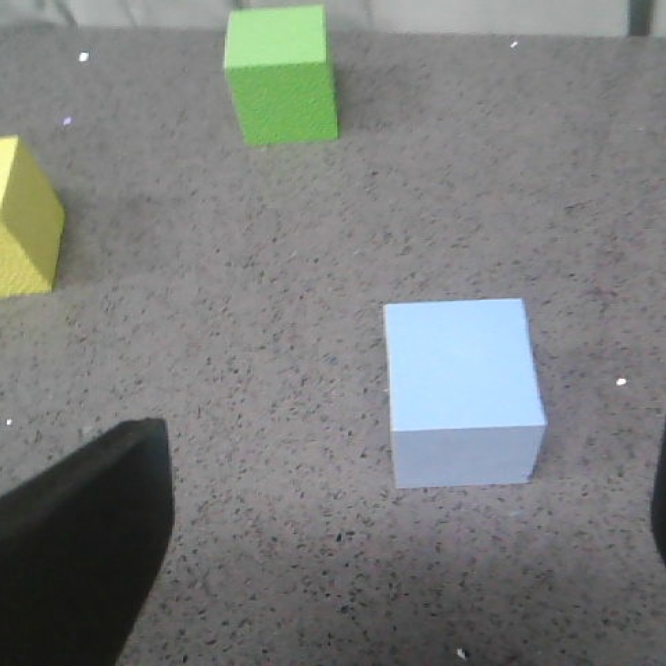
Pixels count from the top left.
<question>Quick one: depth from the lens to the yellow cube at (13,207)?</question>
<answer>343 mm</answer>
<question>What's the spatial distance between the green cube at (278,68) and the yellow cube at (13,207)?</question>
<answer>161 mm</answer>
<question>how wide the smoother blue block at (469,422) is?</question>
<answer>57 mm</answer>
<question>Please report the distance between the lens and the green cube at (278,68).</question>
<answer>400 mm</answer>
